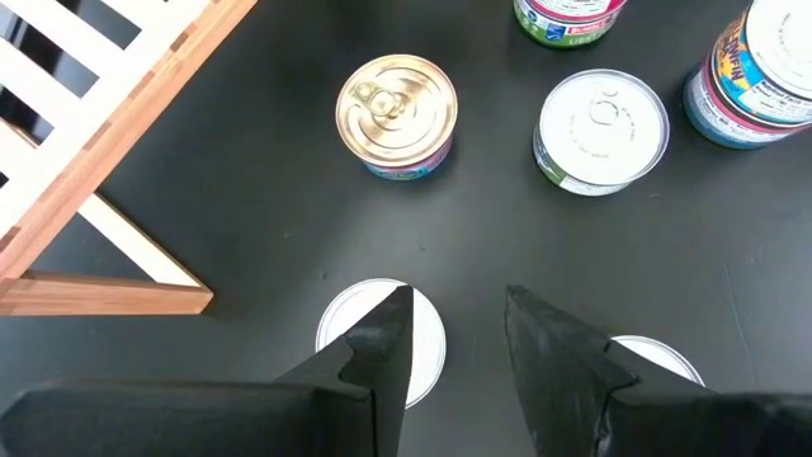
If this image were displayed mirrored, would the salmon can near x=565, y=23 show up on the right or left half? Left.
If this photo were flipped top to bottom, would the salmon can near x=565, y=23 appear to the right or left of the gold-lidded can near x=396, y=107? Right.
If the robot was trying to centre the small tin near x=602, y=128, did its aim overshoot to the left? Yes.
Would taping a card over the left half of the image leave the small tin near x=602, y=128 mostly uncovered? Yes.
